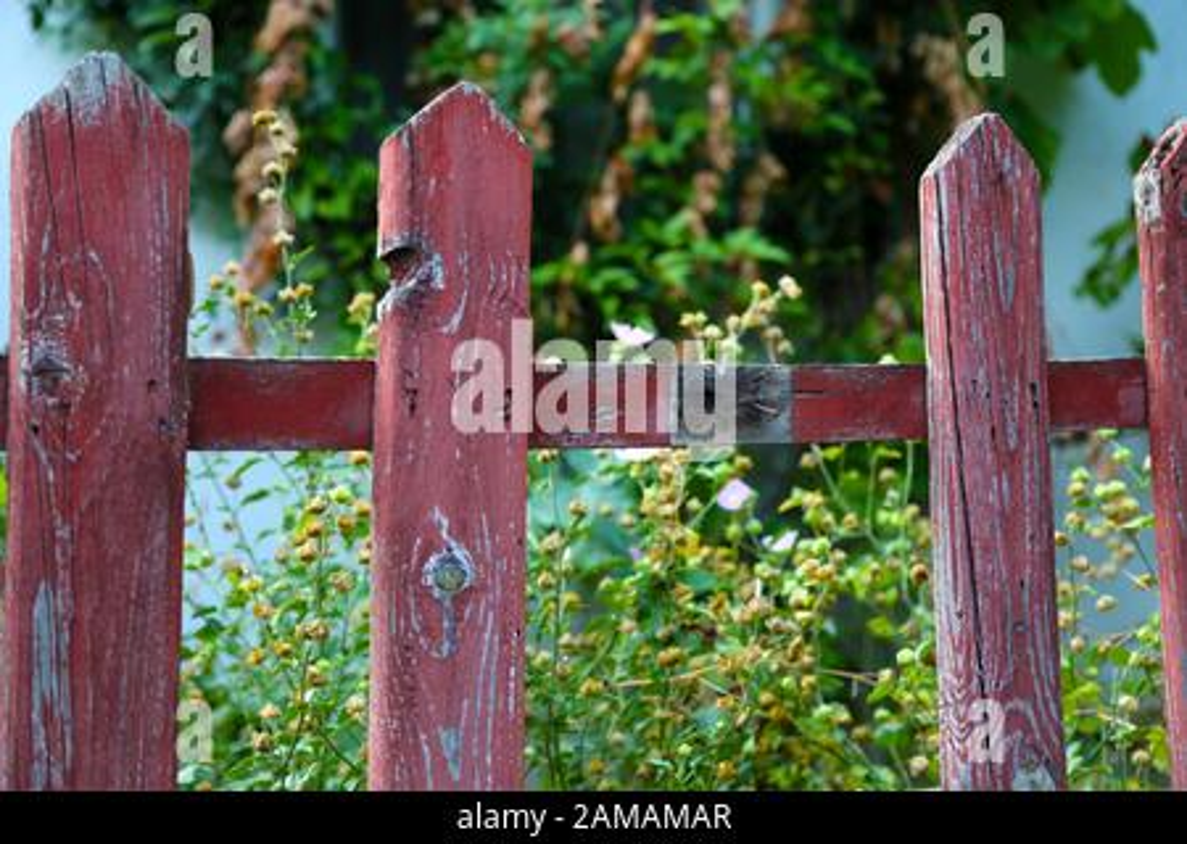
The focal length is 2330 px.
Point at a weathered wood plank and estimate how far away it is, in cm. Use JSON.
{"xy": [449, 465], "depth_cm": 139.3}
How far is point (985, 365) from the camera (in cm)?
147.6
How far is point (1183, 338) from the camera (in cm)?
151.7
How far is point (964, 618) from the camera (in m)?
1.464
